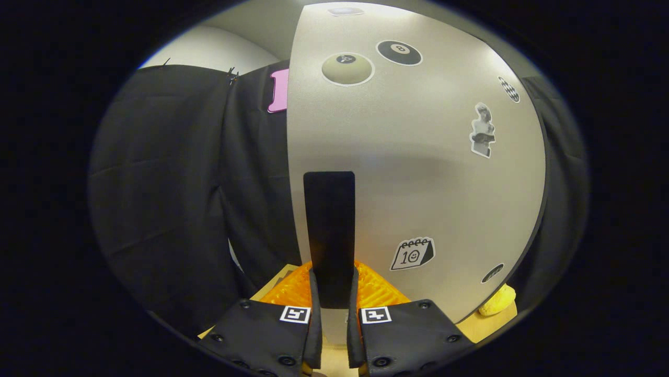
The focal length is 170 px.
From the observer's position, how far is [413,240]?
13.0 cm

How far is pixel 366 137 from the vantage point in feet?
0.377

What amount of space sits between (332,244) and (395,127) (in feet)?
0.338

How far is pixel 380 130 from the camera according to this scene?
112mm

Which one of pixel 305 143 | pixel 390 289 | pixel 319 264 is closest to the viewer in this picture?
pixel 390 289

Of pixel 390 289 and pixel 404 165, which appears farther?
pixel 404 165

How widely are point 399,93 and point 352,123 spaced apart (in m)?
0.050

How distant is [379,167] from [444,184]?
0.189ft

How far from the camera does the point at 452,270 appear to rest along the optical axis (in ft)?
0.441

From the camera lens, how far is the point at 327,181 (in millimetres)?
92

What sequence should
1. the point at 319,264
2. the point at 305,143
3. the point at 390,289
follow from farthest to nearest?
the point at 305,143 > the point at 319,264 > the point at 390,289

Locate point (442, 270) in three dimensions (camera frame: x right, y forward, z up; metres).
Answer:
(0.117, 0.136, -0.096)

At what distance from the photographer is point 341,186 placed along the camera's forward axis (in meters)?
0.091

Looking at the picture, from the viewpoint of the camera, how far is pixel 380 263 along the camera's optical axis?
0.451 feet

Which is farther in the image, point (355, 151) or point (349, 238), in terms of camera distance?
point (355, 151)

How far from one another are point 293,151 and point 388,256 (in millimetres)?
131

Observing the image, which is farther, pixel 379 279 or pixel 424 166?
pixel 424 166

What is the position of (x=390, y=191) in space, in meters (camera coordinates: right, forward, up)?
(0.042, 0.122, 0.001)

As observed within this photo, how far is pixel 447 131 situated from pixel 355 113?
0.076m

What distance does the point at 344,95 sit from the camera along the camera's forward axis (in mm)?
109

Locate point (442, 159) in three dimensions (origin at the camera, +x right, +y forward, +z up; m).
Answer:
(0.085, 0.111, 0.029)

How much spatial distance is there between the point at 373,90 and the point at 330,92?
0.034 m

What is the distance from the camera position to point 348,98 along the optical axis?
0.109m
